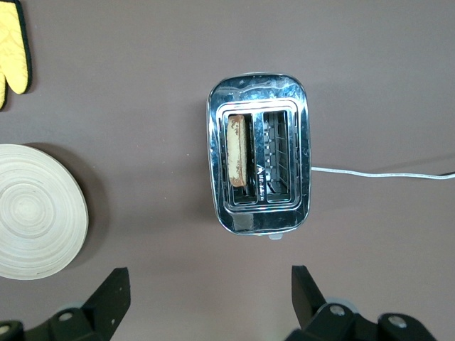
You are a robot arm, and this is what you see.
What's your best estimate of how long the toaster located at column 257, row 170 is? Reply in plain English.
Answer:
My estimate is 9.7 inches.
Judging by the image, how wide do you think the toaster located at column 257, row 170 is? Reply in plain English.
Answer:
Just about 6.0 inches.
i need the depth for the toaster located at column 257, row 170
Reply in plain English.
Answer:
It's roughly 16.5 inches from the lens.
